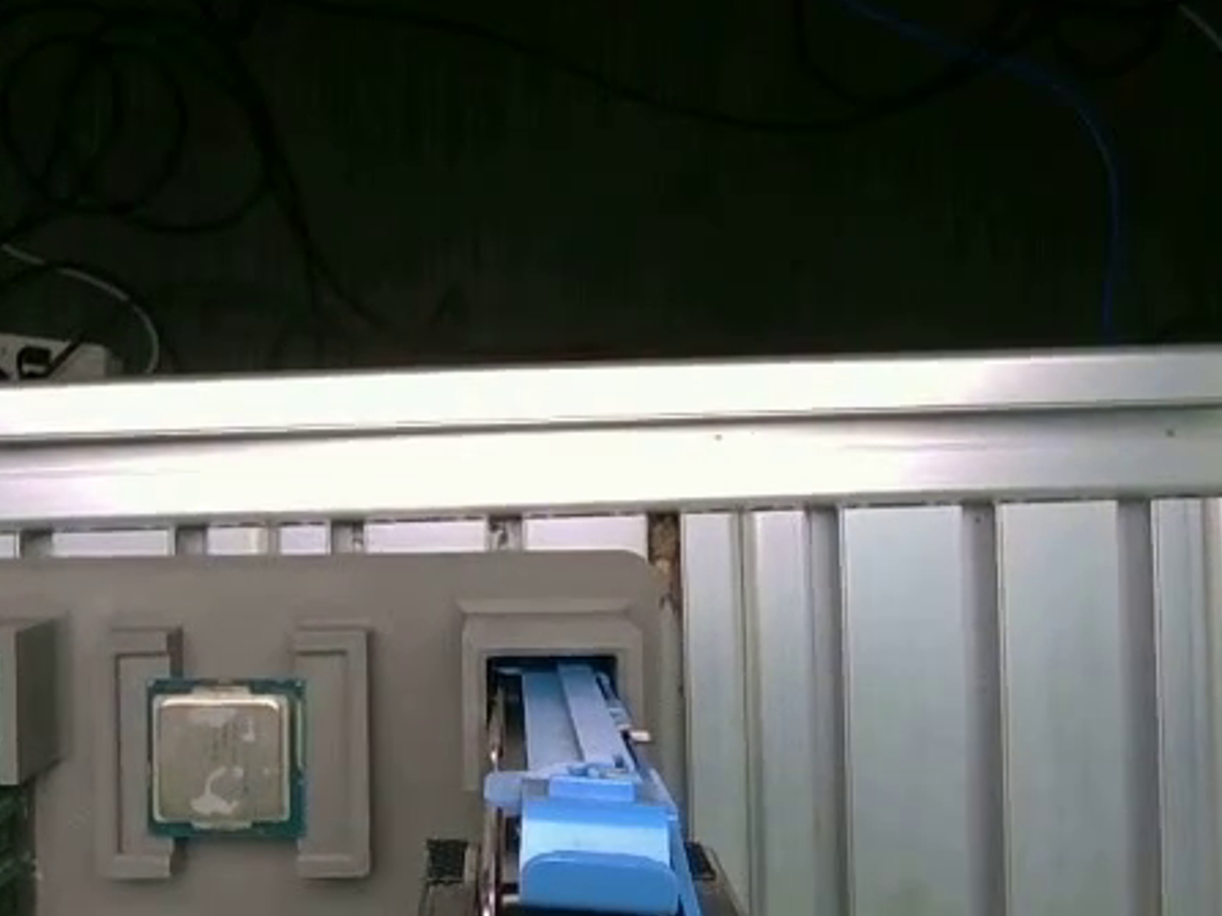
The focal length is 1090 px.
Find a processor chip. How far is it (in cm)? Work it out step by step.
Position in the image: (225, 758)
Edges: (148, 760), (304, 760)
Size in pixels = 304 - 148 = 156 px
Real size ~ 3.8 cm
Distance = focal length * real size / size in pixels = 1090 * 3.8 / 156 = 26.6 cm
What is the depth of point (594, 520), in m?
0.277
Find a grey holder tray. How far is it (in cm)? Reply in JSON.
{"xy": [373, 594], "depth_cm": 27.0}
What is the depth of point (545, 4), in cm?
112.1
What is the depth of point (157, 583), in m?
0.271
